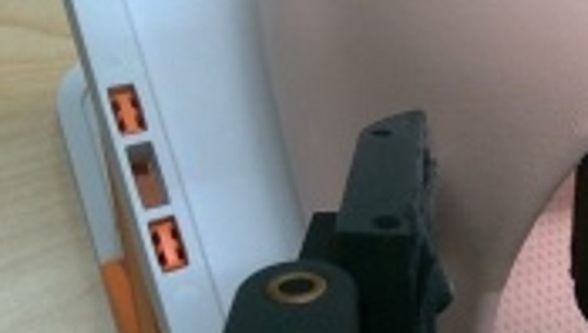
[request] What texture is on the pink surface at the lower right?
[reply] Small dots.
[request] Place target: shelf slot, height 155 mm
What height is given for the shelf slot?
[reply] 155 mm
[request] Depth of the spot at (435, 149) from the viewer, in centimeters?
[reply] 10 centimetres
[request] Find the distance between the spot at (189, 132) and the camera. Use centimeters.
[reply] 15 centimetres
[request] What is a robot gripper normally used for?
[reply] It is used to grasp and hold objects.
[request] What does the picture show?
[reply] A close-up of a pale grey plastic object with three rectangular slots and orange parts, beside a dark gripper-like part, with a wood-look surface at the left and a pinkish surface at the right.
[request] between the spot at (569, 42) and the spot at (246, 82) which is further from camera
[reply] The spot at (246, 82)
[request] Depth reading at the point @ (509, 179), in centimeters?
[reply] 9 centimetres
